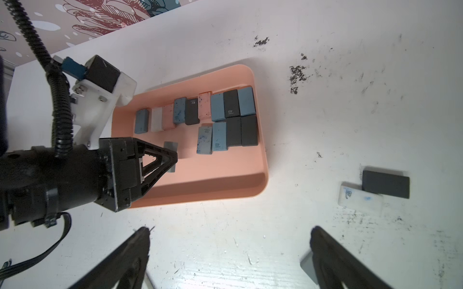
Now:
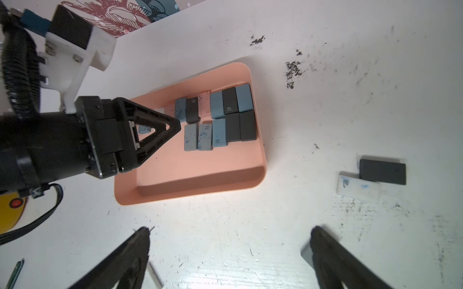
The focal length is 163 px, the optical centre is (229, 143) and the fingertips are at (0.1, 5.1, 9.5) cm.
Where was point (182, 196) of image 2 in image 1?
[180, 201]
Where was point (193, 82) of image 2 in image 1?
[193, 83]
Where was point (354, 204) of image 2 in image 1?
[355, 216]
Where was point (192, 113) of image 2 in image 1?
[192, 115]
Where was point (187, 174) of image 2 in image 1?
[185, 178]
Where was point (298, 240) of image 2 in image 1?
[298, 250]
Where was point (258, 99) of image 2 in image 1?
[261, 103]
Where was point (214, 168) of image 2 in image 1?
[213, 173]
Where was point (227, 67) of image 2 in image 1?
[229, 69]
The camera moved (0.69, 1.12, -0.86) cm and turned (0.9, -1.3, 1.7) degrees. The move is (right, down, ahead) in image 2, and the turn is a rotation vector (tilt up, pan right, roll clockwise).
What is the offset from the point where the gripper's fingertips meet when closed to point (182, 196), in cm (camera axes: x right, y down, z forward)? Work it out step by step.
Match in image 1: (180, 201)
Lens distortion: small
Without the rotation = (180, 201) rotated by (-0.9, 1.3, -1.7) degrees = (186, 205)
Parallax in y = 205 - 196 = 9 px, too small to triangulate
Depth: about 26.9 cm
Right of the camera: about -7.8 cm
Down from the camera: about 8.2 cm
Offset = (right, down, depth) - fingertips = (-7.8, 8.2, 26.9) - (0.1, 5.1, 9.5) = (-7.9, 3.1, 17.4) cm
Between the fingers? no
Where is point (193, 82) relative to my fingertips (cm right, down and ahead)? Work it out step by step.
Match in image 1: (193, 83)
Lens distortion: small
Without the rotation = (193, 83) rotated by (-0.9, 1.3, -1.7) degrees = (195, 87)
Parallax in y = 87 - 82 = 5 px, too small to triangulate
Depth: about 29.1 cm
Right of the camera: about -6.5 cm
Down from the camera: about -10.2 cm
Offset = (right, down, depth) - fingertips = (-6.5, -10.2, 29.1) - (0.1, 5.1, 9.5) = (-6.6, -15.3, 19.6) cm
Between the fingers? no
